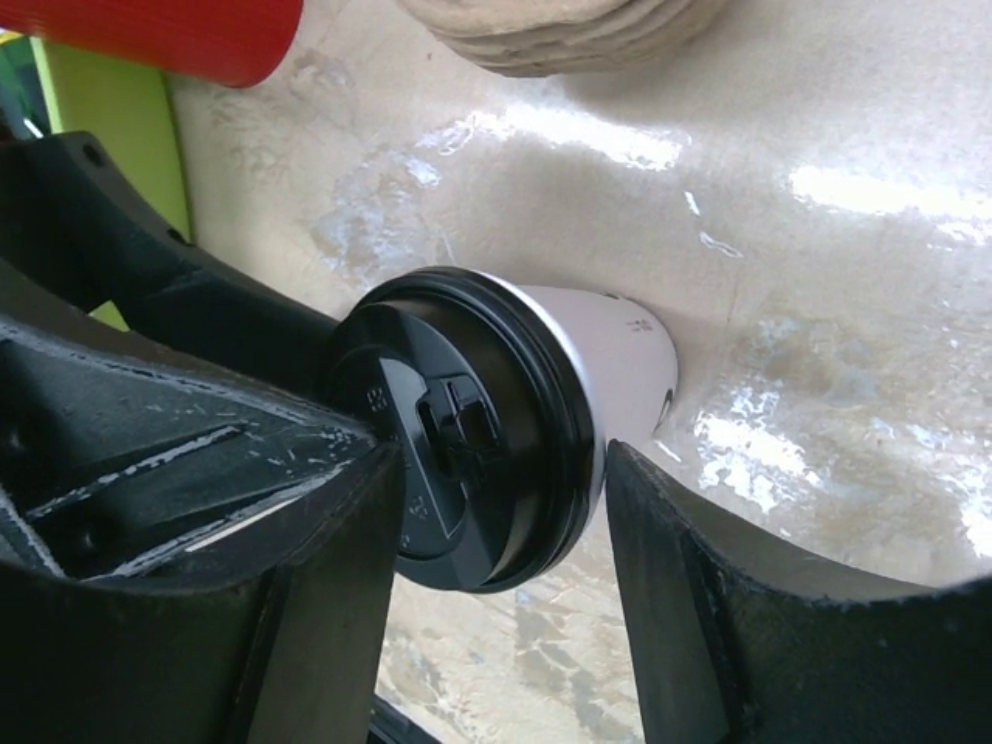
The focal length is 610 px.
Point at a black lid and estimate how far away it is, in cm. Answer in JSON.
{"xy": [442, 357], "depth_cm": 13.9}
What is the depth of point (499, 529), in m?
0.141
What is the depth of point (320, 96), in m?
0.312
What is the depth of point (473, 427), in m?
0.138
